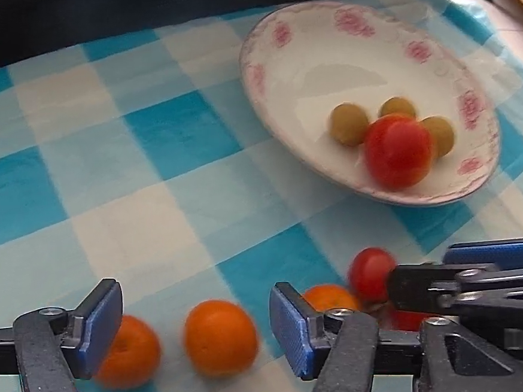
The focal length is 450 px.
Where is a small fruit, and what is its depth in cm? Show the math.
Position in the image: (221, 342)
Edge pixels: (184, 338), (258, 338)
Size in the image = 258 - 184 = 74 px
True size ≈ 2.9 cm
Distance = focal length * true size / size in the image = 450 * 2.9 / 74 = 17.6 cm
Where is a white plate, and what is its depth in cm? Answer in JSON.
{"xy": [311, 58], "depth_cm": 28.7}
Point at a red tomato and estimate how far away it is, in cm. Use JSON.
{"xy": [397, 144], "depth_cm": 21.3}
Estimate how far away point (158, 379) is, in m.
0.174
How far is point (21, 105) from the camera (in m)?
0.252
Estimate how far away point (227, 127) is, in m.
0.258
